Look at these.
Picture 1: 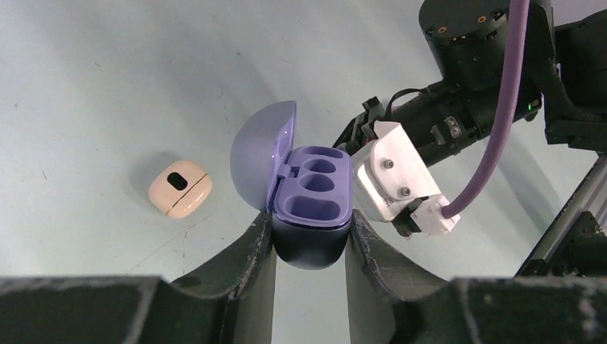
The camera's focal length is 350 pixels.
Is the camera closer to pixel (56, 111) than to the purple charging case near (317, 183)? No.
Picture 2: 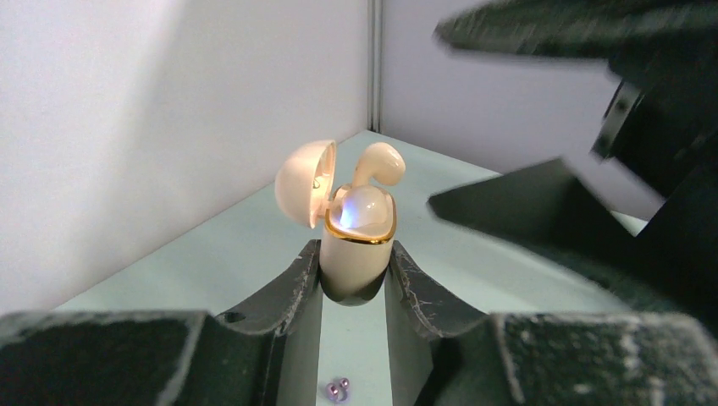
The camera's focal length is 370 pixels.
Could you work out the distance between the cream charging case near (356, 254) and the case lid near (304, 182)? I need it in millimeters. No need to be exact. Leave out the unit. 26
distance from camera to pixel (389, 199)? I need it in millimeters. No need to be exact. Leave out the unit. 118
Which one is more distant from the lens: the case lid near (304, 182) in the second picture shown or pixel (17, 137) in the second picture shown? pixel (17, 137) in the second picture shown
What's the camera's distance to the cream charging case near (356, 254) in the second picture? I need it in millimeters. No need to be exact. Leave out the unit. 106
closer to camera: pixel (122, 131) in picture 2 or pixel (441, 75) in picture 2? pixel (122, 131) in picture 2
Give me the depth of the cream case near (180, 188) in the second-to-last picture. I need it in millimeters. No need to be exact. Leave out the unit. 322
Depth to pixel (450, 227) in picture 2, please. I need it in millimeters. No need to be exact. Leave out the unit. 663
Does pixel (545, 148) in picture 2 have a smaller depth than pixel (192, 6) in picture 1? No.
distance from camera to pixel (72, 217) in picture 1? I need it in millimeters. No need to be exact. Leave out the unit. 305
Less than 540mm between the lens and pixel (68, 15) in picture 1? Yes.
